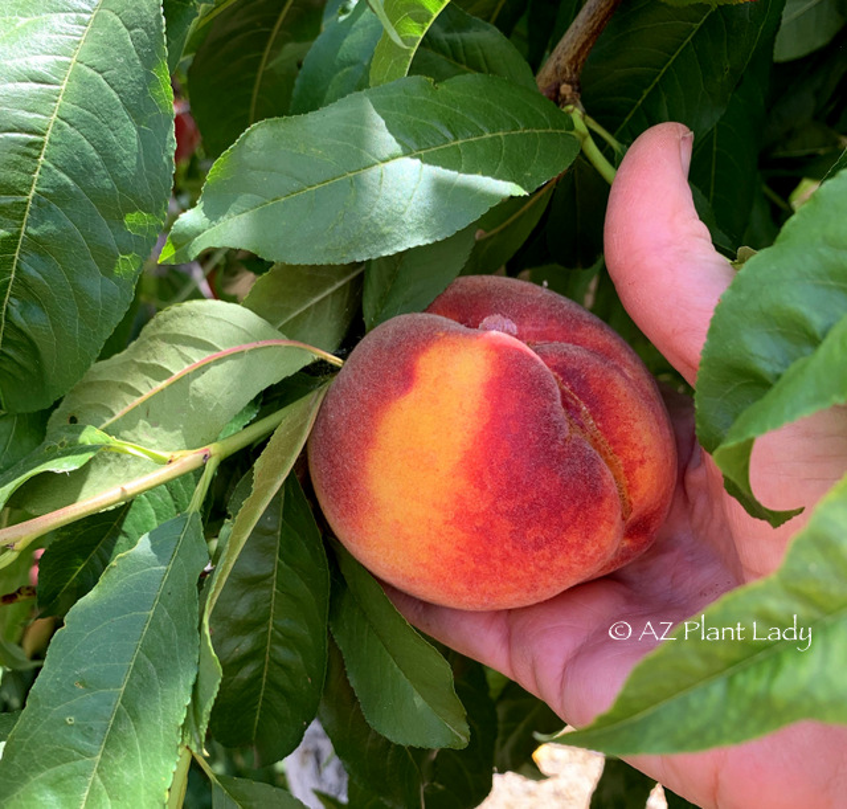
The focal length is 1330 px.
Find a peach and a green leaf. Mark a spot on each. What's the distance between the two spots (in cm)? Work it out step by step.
Peach: at (494, 448), depth ≈ 26.9 cm
Green leaf: at (376, 170), depth ≈ 27.5 cm
Offset in the image plane ≈ 6.2 cm
Depth offset = 27.5 - 26.9 = 0.6 cm
Straight-line distance = sqrt(offset in the image plane^2 + depth offset^2) = sqrt(6.2^2 + 0.6^2) = 6.2 cm
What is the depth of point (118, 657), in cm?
26.1
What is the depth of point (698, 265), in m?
0.282
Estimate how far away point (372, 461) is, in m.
0.279
